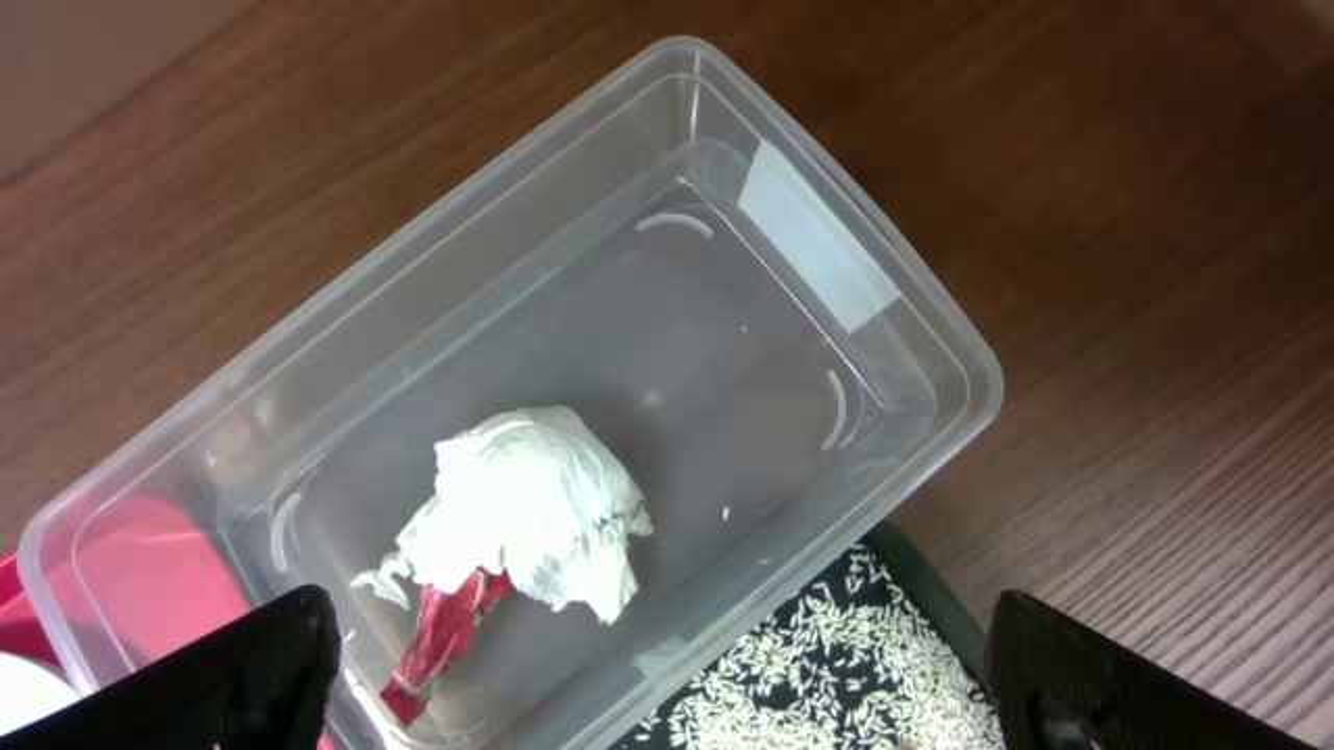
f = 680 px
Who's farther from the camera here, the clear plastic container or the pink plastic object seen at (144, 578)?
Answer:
clear plastic container
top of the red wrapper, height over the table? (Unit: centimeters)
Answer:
3.1
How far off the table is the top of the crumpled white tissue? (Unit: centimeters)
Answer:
4.8
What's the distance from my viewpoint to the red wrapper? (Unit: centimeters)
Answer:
30.0
